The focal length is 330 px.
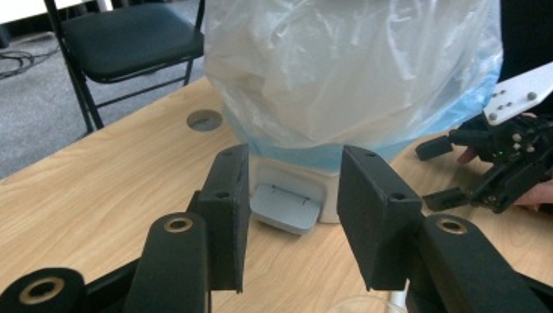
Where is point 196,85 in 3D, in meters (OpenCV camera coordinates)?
(-0.127, -0.113, 0.516)

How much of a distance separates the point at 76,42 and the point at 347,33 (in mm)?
966

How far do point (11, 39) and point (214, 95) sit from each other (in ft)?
5.986

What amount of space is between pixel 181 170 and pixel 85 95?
65.9cm

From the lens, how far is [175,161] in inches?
15.61

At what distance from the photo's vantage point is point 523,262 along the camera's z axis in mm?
338

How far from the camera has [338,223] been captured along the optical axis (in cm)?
35.3

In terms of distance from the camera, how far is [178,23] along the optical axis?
1.026 m

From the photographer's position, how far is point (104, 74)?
2.760 ft

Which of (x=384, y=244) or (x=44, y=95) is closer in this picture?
(x=384, y=244)

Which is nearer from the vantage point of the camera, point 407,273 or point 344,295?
point 407,273

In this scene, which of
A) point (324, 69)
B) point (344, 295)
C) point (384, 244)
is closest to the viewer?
point (384, 244)

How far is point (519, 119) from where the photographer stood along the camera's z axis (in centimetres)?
31.3

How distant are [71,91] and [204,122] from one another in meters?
1.313

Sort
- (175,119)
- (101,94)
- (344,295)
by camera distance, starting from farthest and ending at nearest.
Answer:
(101,94) > (175,119) > (344,295)

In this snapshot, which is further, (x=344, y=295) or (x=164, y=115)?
(x=164, y=115)

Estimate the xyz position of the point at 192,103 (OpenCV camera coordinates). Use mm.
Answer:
(-125, -79, 482)

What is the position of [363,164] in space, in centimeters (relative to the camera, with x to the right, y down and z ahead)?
(2.5, 0.2, 9.4)

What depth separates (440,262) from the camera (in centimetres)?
6.2

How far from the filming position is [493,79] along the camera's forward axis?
278 millimetres

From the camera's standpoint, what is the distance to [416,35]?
0.182 m

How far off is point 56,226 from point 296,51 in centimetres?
29.8

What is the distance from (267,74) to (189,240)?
16.2 centimetres
